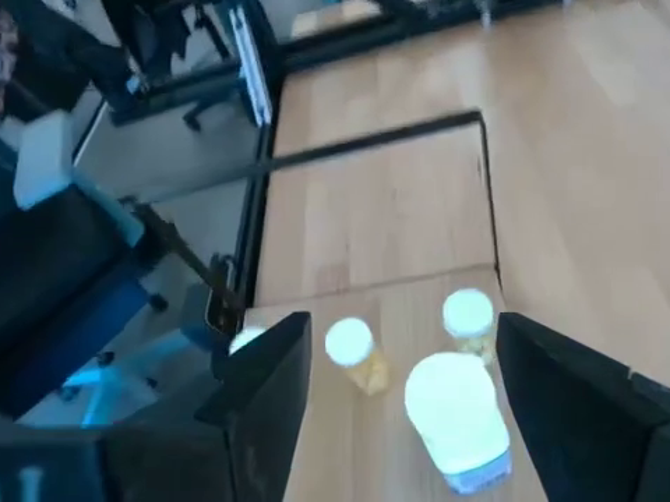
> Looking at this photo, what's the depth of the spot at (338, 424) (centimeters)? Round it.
29 cm
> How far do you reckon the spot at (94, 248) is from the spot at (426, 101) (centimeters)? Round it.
70 cm
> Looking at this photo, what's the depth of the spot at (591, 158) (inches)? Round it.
16 in
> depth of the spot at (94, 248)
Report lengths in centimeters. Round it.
89 cm
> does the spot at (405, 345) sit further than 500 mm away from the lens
No
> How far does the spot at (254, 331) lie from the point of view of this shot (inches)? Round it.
11 in
